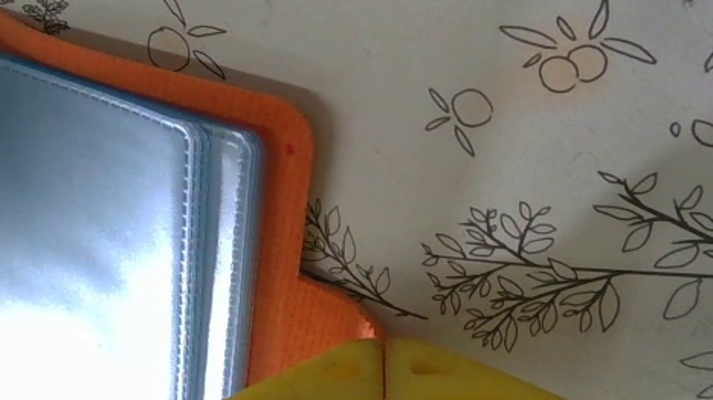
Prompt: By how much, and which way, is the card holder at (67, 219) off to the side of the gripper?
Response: left: 2.1 inches

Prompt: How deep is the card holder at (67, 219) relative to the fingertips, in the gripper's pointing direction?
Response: 0.7 inches

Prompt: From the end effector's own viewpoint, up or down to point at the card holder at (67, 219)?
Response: up

